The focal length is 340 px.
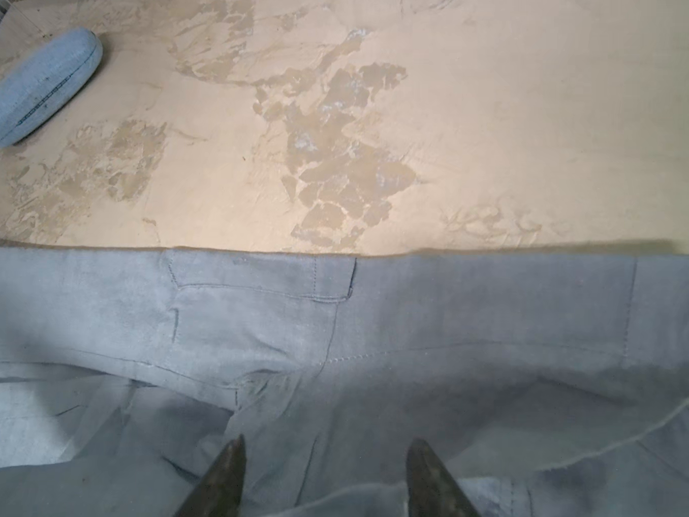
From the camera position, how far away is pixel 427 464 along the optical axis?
8.3cm

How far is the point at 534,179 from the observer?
8.27 inches

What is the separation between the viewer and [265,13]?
0.33 metres

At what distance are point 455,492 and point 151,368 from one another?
0.645ft

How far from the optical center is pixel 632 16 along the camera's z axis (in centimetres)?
23.0

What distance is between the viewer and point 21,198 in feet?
1.11

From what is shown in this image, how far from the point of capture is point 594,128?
21.1 centimetres

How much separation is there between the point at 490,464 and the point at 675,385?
82mm

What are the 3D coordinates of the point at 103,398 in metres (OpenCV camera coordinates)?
(-0.158, 0.086, 0.214)

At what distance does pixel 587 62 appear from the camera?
0.744ft

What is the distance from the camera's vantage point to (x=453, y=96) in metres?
0.24

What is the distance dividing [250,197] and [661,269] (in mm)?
241

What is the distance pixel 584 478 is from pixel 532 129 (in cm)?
17.7

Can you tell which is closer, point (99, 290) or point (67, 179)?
point (99, 290)

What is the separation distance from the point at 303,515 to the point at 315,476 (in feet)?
0.05

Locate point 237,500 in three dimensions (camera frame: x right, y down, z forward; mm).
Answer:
(-28, 59, 85)

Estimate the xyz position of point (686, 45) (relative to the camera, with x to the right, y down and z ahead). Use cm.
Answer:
(19.8, -11.6, 21.4)

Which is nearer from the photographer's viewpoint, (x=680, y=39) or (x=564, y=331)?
(x=564, y=331)

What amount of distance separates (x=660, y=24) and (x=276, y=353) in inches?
11.65

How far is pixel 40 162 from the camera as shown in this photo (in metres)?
0.35

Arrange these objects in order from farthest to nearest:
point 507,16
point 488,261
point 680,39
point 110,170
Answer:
point 110,170 → point 507,16 → point 680,39 → point 488,261

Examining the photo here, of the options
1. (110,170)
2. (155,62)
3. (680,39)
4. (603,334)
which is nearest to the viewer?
(603,334)

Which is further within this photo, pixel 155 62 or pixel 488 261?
pixel 155 62
